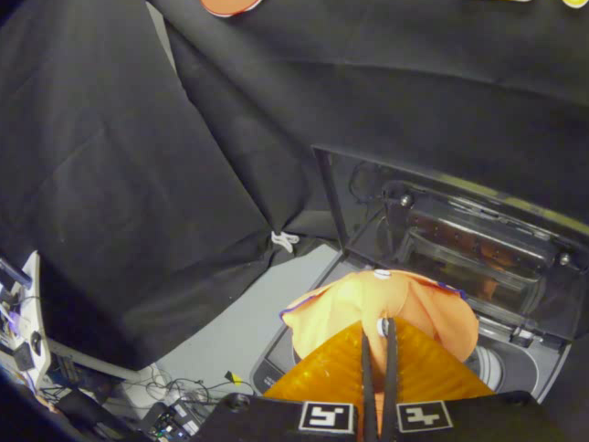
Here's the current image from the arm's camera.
Determine the additional camera distance of point (268, 111) over the washing machine seen at (520, 371). In cm, please.

Close to 56.8 cm.

I wonder if the grey panel seen at (247, 321) is further away from the camera than the orange garment seen at (375, 308). Answer yes or no.

Yes

Looking at this photo, what's the depth of point (507, 216) in cm?

18.0 cm, roughly.

From the camera's point of view, how much farther is point (311, 192) than point (468, 163) in cm?

It's 58.2 cm deeper.

Let me check the distance from the washing machine seen at (520, 371) to the orange garment seen at (375, 308). In cm, please.

Best guess: 30.0 cm.

Determine whether point (168, 236) or point (204, 295) is closer to the camera.

The closer one is point (168, 236).

